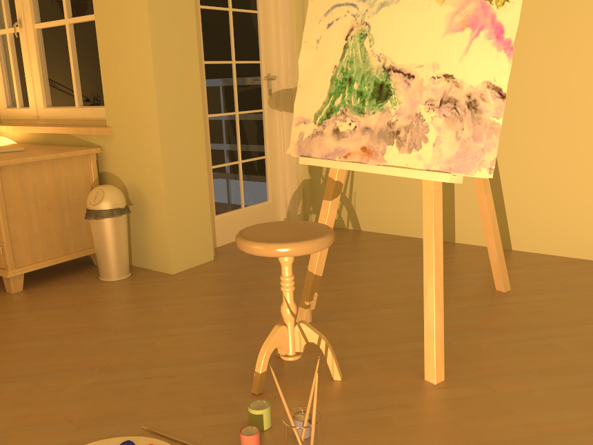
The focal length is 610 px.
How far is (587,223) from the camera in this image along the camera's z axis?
3.44 m

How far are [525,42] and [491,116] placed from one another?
1795 millimetres

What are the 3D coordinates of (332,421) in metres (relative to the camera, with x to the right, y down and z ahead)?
(0.12, 0.63, 1.94)

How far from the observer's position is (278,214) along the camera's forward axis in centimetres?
457

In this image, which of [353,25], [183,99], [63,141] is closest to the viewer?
[353,25]

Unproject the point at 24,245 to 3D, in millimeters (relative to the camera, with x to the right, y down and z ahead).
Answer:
(-1498, 129, 3359)

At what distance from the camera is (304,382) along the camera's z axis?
7.23 feet

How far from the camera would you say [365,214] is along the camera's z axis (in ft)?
14.1

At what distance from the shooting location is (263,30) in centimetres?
422

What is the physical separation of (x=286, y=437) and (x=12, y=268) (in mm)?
2241

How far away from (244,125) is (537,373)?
2.63 m

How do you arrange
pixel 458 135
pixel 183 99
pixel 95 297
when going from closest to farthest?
pixel 458 135 → pixel 95 297 → pixel 183 99

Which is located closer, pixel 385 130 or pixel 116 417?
pixel 116 417

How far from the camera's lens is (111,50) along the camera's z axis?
344 centimetres

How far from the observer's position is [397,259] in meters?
3.63

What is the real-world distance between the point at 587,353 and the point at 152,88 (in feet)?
8.05

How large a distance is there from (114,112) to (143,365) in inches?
67.8

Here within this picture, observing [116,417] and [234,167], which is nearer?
[116,417]

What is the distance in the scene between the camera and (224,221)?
4.11 metres

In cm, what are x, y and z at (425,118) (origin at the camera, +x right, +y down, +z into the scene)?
(45, -36, 213)

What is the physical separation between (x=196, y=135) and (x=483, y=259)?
1821mm

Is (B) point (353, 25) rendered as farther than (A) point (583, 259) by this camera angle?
No

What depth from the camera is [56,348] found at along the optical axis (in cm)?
258
